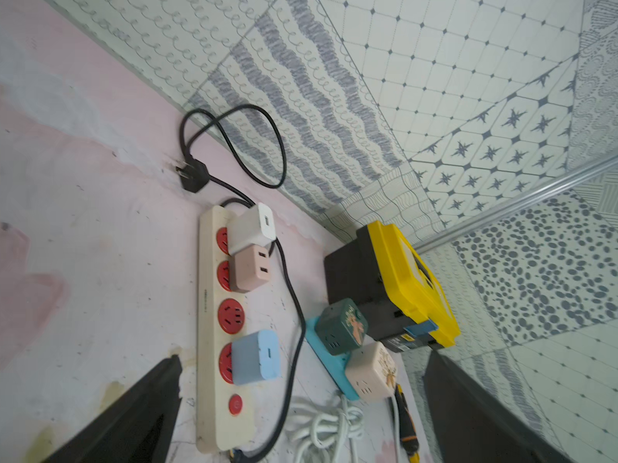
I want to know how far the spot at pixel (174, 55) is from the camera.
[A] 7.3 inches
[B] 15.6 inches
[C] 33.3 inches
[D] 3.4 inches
[B] 15.6 inches
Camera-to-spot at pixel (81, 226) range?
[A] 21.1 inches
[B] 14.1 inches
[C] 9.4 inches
[C] 9.4 inches
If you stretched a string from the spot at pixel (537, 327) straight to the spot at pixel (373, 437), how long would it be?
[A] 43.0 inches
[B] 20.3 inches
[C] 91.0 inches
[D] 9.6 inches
[B] 20.3 inches
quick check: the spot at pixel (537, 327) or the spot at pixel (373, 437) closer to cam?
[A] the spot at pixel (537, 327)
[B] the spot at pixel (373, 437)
[B] the spot at pixel (373, 437)
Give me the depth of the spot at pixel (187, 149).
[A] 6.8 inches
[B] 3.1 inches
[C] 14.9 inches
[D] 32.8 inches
[C] 14.9 inches
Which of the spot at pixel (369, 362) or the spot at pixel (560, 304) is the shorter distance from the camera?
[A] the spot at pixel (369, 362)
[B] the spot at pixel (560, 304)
[A] the spot at pixel (369, 362)
